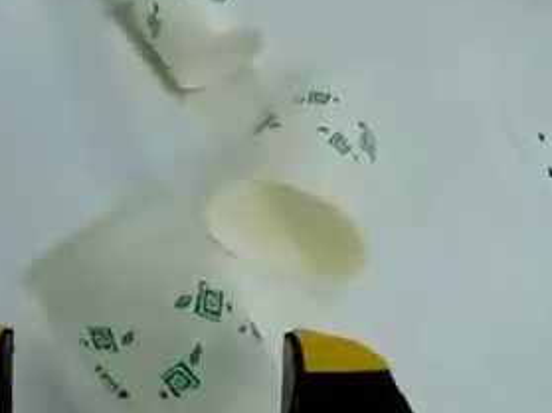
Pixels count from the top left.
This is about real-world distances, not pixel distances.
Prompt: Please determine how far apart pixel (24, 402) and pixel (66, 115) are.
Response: Around 5.9 inches.

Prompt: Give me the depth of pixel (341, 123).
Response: Close to 6.8 inches.

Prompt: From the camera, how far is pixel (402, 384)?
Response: The depth is 8.2 inches.

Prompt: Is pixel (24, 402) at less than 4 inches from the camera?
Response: No.

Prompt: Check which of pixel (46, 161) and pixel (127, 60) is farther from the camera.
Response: Looks like pixel (127, 60).

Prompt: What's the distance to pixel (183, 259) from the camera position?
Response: About 5.0 inches from the camera.

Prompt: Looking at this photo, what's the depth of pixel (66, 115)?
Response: 7.7 inches from the camera.

